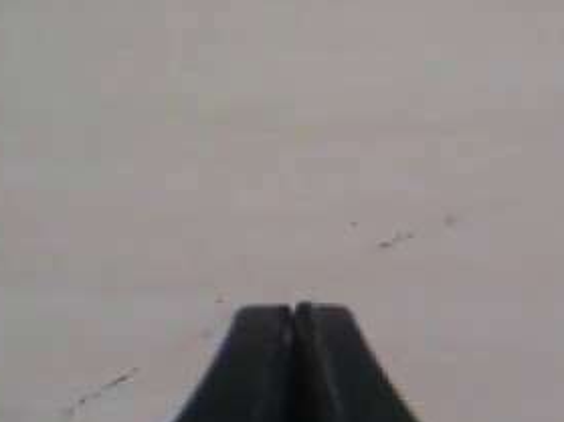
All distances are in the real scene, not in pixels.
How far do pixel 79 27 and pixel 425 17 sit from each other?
18.2 cm

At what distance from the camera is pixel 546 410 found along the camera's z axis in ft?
1.04

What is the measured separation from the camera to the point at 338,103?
45.0cm

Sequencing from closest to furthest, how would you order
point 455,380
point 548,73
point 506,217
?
point 455,380 < point 506,217 < point 548,73

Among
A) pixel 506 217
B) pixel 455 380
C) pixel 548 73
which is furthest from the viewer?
pixel 548 73

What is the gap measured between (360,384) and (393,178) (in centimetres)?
31.4

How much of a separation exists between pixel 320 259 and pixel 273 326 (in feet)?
0.87

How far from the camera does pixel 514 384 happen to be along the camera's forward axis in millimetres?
326

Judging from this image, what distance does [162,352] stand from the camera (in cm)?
34.9

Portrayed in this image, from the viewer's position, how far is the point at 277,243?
1.260 feet

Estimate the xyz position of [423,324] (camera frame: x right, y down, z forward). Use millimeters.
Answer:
(49, 39, 348)

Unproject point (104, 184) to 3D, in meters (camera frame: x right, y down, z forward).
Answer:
(-0.075, -0.011, 0.420)

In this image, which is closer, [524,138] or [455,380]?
[455,380]

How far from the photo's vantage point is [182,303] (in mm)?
365

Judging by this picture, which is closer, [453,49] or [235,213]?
[235,213]

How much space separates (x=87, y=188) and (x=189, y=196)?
0.144 ft

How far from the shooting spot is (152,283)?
0.37 meters

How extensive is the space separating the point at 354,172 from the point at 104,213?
0.341 feet

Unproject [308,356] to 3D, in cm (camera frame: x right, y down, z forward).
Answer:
(0.3, 1.5, 10.3)

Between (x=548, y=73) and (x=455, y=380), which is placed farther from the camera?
(x=548, y=73)

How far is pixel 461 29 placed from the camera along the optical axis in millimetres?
491

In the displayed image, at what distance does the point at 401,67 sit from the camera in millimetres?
469
